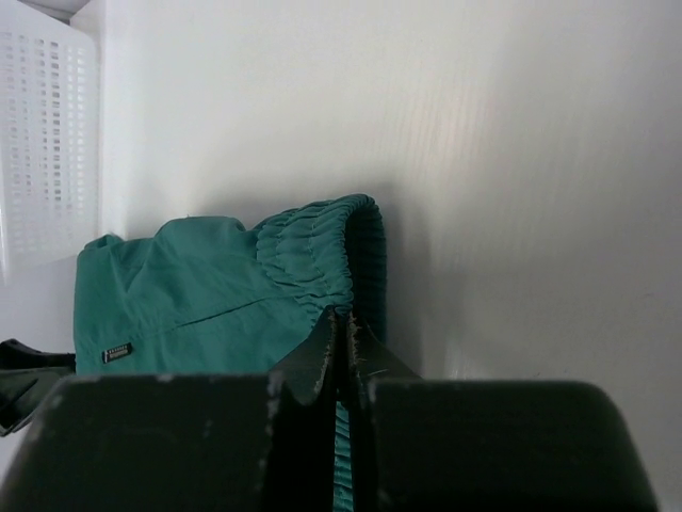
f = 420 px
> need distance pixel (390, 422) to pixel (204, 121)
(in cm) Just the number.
34.3
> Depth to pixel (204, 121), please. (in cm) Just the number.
33.4
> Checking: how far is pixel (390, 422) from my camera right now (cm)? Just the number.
3.8
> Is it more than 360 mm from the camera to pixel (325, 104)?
no
